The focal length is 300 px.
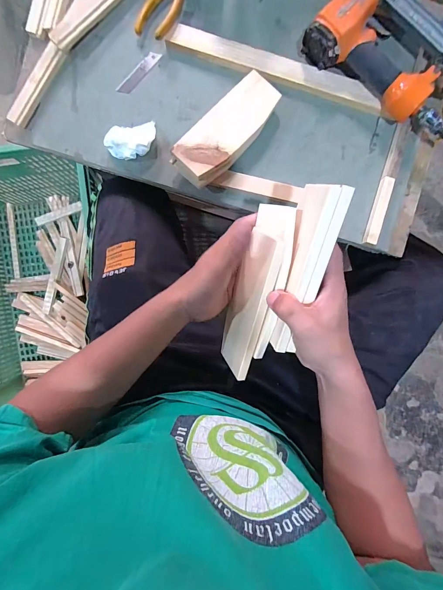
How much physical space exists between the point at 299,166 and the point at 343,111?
11.1cm

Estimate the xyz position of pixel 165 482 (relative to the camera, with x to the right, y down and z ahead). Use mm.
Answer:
(-43, 145, 229)

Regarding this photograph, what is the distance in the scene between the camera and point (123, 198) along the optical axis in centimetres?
48.6

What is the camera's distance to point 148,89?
46.7cm

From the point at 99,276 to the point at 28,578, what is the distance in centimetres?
35.3

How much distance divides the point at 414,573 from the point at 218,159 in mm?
531

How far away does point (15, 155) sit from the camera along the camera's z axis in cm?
66.2

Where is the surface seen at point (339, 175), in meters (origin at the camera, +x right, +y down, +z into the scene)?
(0.193, -0.194, 0.482)

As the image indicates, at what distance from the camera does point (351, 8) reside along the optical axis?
0.41 meters

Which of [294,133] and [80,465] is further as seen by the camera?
[294,133]

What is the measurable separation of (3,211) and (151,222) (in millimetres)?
708

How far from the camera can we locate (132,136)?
451mm

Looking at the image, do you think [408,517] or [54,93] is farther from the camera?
[54,93]

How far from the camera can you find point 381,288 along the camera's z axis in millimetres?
482

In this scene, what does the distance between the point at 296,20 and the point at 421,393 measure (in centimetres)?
105.7

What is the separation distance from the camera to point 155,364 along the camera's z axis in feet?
1.31

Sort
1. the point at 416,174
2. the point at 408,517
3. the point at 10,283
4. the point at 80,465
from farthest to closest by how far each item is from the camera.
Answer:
the point at 10,283 > the point at 416,174 > the point at 408,517 > the point at 80,465

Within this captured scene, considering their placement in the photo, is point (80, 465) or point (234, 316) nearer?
point (80, 465)

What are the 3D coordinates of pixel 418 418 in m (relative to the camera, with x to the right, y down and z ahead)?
(0.650, 0.408, 0.973)

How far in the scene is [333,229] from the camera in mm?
294

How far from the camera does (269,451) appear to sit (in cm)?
29.6

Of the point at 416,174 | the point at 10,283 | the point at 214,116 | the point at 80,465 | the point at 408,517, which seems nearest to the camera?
the point at 80,465

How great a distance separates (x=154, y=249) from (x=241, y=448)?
32.7 cm
